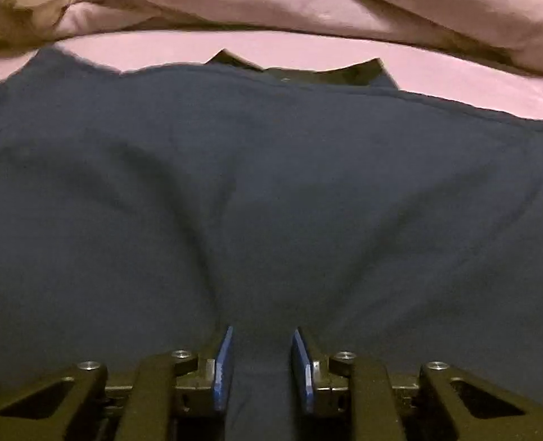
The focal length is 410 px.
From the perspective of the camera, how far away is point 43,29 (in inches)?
27.56

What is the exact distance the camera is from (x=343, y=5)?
2.074 feet

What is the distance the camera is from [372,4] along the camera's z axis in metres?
0.63

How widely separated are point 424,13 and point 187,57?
1.284ft

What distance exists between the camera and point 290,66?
526mm

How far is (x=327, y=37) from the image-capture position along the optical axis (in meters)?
0.65

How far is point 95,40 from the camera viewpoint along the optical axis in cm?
68.3

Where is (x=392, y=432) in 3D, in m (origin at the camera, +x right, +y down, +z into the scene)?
(0.021, 0.036, 0.062)

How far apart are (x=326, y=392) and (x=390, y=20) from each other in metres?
0.68

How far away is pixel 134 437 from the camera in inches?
2.38

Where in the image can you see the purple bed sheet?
[506,83]

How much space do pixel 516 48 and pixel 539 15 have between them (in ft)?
0.25

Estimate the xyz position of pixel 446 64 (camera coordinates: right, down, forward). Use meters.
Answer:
(0.266, -0.239, 0.569)

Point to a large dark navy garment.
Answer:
(254,195)

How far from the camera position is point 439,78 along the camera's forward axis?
513 mm
